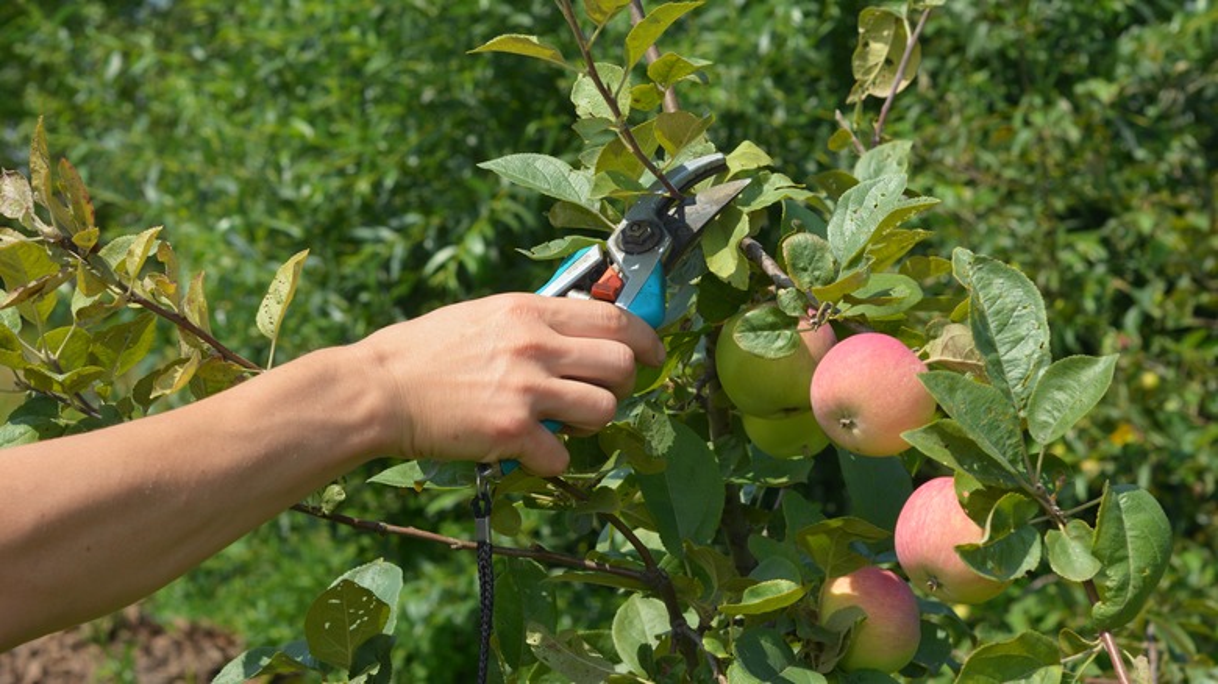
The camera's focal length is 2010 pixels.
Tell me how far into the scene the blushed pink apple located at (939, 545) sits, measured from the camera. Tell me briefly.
That's 100.7 centimetres.
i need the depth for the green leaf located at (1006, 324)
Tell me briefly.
The green leaf located at (1006, 324) sits about 100.2 centimetres away.
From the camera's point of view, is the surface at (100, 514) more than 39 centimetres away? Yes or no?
yes
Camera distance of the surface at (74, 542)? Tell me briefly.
It's roughly 92.5 centimetres from the lens.
